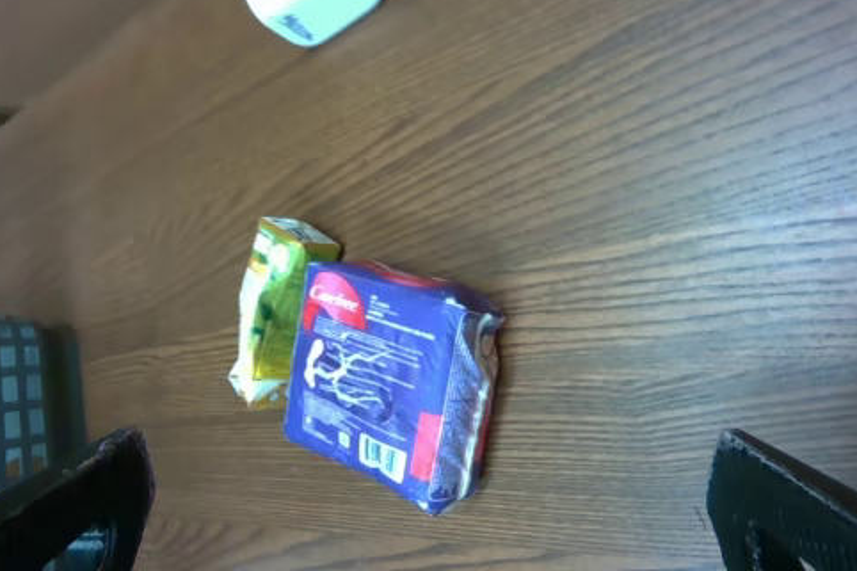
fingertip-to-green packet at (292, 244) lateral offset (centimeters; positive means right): -9.6
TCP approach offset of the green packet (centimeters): 29.8
